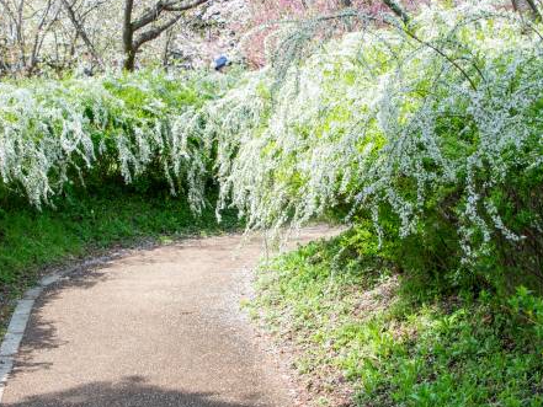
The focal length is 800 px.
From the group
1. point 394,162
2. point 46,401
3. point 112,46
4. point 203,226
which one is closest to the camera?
point 394,162

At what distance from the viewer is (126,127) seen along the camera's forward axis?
33.2 ft

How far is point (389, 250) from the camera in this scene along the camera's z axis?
5.61 metres

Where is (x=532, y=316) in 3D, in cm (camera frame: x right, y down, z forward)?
(107, 46, 328)

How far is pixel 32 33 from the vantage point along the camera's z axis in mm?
14413

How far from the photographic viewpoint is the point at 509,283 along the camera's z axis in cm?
430

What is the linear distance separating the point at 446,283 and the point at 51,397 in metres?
2.65

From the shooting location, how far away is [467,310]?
5.02m

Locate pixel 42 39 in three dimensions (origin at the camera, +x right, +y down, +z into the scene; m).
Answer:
(-3.99, -2.86, 13.92)

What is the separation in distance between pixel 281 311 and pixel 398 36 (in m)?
2.54

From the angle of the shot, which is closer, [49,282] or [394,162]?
[394,162]

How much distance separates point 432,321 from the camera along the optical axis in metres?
5.11

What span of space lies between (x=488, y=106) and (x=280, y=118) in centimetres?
242

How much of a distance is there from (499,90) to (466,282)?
1736 millimetres

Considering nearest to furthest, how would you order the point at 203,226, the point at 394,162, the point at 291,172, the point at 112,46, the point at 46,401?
1. the point at 394,162
2. the point at 46,401
3. the point at 291,172
4. the point at 203,226
5. the point at 112,46

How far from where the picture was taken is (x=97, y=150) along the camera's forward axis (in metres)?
9.94

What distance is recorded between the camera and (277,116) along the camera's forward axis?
601cm

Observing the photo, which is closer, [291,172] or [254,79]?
[291,172]

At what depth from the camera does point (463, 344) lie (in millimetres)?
4633

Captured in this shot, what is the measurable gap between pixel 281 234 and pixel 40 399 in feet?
10.4

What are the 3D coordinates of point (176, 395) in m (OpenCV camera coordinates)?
(-0.58, 1.17, 4.94)

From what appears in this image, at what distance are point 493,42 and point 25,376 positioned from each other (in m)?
3.79
